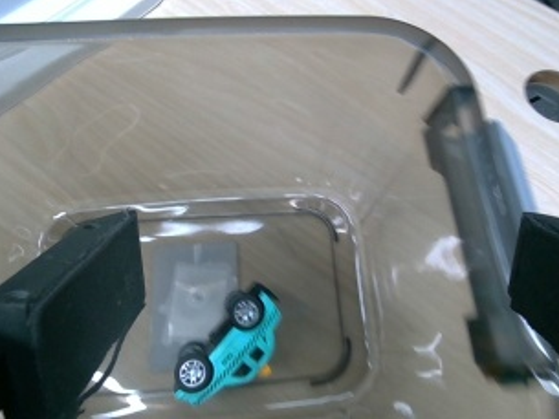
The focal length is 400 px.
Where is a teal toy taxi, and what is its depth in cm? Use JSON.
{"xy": [220, 363], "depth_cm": 18.7}
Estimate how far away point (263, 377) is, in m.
0.219
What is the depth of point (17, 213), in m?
0.253
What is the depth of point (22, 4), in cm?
31.6
